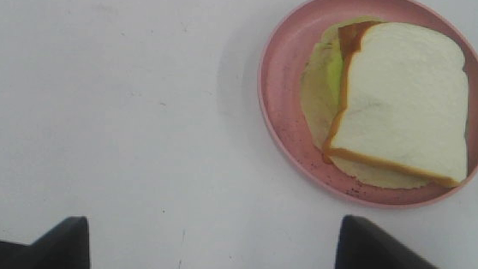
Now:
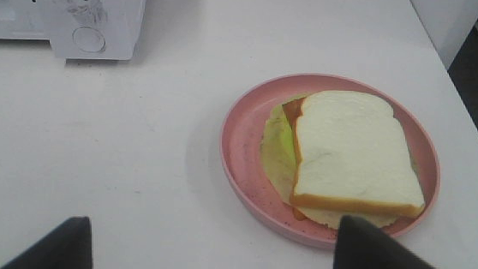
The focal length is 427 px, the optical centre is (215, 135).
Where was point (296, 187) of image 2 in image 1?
[334, 138]
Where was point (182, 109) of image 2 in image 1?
[222, 7]
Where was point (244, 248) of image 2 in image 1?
[264, 182]
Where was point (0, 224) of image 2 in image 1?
[19, 116]
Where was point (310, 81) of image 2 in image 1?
[377, 0]
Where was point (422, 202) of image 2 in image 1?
[464, 178]
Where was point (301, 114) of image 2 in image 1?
[359, 49]
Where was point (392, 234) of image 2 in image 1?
[420, 199]
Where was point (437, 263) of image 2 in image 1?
[454, 229]
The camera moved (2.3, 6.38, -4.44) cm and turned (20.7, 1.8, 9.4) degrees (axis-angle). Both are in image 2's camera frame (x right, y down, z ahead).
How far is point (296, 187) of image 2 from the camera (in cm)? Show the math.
Match in image 1: (334, 138)
Lens distortion: small
With the camera's turn undone = (334, 138) rotated by (-20.7, -1.8, -9.4) degrees = (339, 278)
Disparity in y = 278 - 187 = 91 px
Pixels from centre = 278 - 135 = 143 px
Depth = (focal length * move down - pixels from centre * move ahead) / disparity = (427 * 6.38 - 143 * (-4.44)) / 91 = (2724.26 - (-634.92)) / 91 = 3359.18 / 91 = 36.9 cm
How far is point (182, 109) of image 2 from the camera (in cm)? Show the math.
Match in image 1: (222, 7)
Lens distortion: small
With the camera's turn undone = (222, 7) rotated by (-20.7, -1.8, -9.4) degrees = (201, 166)
Disparity in y = 166 - 109 = 57 px
Pixels from centre = 166 - 135 = 31 px
Depth = (focal length * move down - pixels from centre * move ahead) / disparity = (427 * 6.38 - 31 * (-4.44)) / 57 = (2724.26 - (-137.64)) / 57 = 2861.9 / 57 = 50.2 cm
